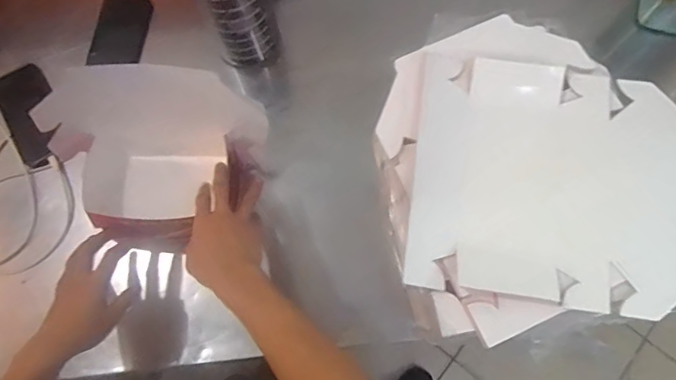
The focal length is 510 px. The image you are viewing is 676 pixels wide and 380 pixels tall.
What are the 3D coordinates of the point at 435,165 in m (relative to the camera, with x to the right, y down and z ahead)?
(0.117, -0.030, 0.621)

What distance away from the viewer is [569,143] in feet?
2.028

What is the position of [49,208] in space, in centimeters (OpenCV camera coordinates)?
(-42.4, 2.7, 75.4)

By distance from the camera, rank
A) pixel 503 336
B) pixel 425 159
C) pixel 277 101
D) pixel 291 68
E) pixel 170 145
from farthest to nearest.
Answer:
pixel 291 68 → pixel 277 101 → pixel 170 145 → pixel 425 159 → pixel 503 336

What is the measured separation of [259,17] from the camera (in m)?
0.723

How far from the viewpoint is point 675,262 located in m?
0.566

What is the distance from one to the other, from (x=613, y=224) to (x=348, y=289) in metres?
0.351

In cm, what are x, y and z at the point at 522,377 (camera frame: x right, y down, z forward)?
(52.4, 53.3, 145.8)

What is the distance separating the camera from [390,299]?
722mm

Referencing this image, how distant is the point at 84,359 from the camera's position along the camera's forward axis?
27.58 inches

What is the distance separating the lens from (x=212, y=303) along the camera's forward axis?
71.9 centimetres

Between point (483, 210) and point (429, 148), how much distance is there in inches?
3.88

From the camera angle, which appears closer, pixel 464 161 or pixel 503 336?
pixel 503 336

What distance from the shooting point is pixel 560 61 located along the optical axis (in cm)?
64.1

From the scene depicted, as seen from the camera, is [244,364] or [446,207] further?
[244,364]

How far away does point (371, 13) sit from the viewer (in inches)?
36.18

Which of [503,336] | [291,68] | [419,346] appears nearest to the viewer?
[503,336]

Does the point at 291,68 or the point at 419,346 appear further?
the point at 419,346

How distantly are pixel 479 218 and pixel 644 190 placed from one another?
18.9 centimetres

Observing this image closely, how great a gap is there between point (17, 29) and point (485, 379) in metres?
1.380

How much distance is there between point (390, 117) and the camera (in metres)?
0.629

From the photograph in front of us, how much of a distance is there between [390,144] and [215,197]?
22.5cm

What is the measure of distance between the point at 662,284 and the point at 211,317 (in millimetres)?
556
